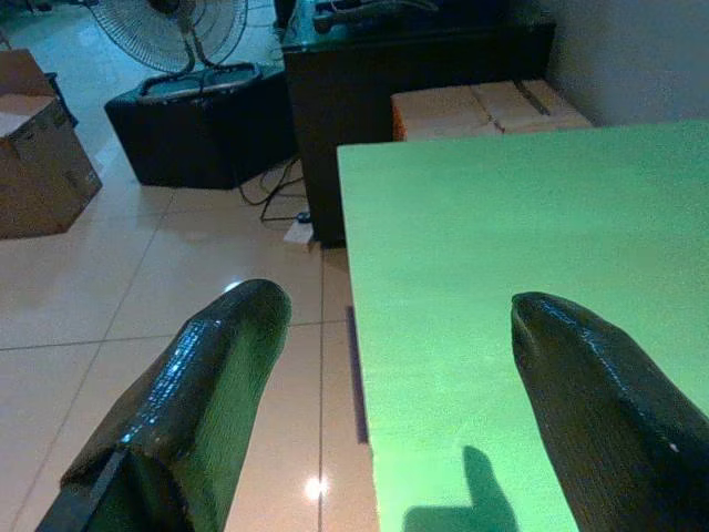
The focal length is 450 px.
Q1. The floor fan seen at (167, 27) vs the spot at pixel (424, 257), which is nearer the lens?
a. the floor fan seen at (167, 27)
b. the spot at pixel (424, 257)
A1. b.

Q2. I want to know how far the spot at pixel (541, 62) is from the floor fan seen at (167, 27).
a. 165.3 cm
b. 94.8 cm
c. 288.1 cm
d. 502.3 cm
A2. b.

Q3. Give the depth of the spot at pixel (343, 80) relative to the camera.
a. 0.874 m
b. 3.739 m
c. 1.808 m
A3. a.

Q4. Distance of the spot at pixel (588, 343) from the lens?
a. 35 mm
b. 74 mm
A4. b.

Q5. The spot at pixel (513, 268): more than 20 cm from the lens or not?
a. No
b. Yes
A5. b.

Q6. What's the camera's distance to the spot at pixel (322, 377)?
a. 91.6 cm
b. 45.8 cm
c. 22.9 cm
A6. a.

